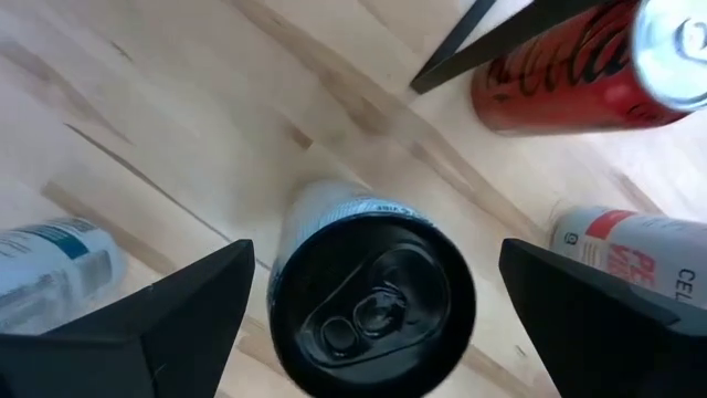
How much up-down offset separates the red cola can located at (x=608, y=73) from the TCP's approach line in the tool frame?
5.2 cm up
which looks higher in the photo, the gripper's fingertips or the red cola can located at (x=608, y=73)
the red cola can located at (x=608, y=73)
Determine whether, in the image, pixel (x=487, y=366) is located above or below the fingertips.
below
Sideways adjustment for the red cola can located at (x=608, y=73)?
9.0 cm to the right
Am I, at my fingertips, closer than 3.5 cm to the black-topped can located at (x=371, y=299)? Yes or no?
yes
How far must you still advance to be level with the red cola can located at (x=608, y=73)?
5.3 cm
